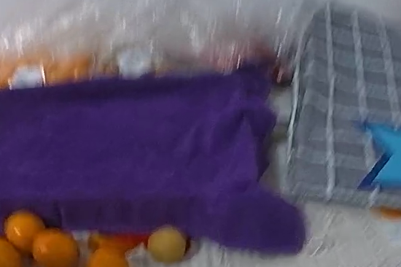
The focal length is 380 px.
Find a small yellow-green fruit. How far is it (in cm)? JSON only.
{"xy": [166, 243], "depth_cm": 27.5}
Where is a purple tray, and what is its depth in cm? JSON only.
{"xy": [101, 152], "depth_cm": 37.3}
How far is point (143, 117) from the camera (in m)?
0.417
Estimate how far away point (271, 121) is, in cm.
35.4
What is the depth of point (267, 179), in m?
0.340
